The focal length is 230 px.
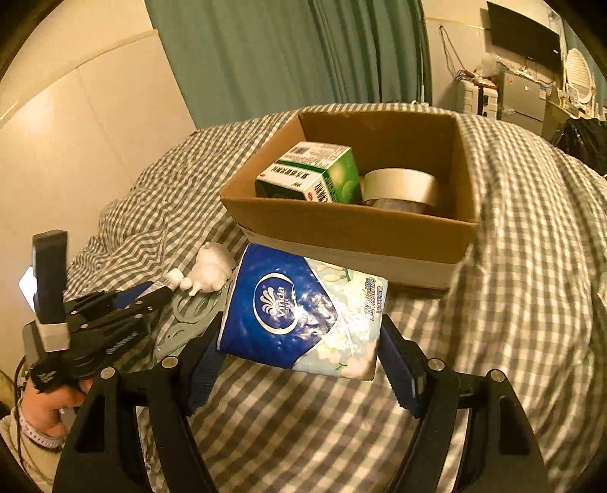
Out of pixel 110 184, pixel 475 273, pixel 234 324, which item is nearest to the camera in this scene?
pixel 234 324

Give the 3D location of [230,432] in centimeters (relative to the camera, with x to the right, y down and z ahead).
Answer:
(-6.0, 14.8, 14.6)

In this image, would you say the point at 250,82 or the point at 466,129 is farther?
the point at 250,82

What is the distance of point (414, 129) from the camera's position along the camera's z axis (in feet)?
0.760

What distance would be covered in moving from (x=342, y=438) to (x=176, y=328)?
0.214m

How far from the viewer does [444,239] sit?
0.435 feet

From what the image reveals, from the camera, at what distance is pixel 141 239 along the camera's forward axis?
0.351 metres

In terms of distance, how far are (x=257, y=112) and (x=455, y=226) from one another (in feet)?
4.086

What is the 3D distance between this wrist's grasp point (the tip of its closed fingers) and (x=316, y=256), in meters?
0.088

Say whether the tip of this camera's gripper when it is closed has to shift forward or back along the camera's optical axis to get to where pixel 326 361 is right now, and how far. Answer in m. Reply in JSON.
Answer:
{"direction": "back", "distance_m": 0.037}

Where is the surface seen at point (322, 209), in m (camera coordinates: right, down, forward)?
(0.013, -0.031, 0.157)

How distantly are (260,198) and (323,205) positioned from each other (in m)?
0.054

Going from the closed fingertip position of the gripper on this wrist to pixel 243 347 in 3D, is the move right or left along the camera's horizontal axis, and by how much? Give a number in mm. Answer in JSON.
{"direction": "left", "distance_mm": 26}

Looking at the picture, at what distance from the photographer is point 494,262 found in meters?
0.181

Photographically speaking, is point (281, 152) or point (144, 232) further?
point (144, 232)

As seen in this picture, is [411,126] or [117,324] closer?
[117,324]

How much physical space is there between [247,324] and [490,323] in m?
0.197

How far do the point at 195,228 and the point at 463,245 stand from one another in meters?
0.345

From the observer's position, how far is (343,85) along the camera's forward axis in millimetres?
1715

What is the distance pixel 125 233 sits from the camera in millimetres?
376

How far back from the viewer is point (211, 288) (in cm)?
24.7

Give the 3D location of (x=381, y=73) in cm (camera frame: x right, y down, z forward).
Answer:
(70.5, -162.5, 155.1)

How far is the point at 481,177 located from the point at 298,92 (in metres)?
1.513

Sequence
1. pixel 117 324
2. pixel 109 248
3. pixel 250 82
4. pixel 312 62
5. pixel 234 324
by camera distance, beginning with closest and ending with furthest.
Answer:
pixel 234 324 < pixel 117 324 < pixel 109 248 < pixel 250 82 < pixel 312 62

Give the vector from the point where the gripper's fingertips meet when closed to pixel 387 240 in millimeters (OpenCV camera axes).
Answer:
(57, -46, 27)

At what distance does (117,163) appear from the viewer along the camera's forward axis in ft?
1.599

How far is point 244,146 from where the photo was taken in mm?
456
